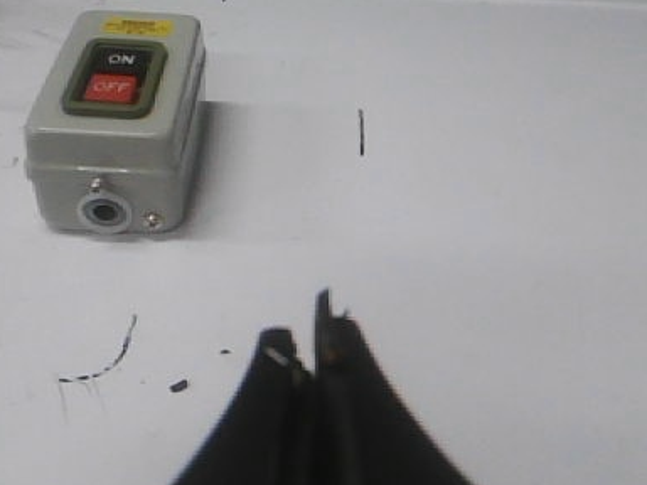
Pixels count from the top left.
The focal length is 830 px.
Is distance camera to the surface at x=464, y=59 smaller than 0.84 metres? Yes
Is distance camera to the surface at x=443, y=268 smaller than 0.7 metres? Yes
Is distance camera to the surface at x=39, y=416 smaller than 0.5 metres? Yes
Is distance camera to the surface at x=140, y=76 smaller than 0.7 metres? Yes
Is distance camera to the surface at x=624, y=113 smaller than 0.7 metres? Yes
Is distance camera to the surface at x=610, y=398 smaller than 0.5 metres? Yes
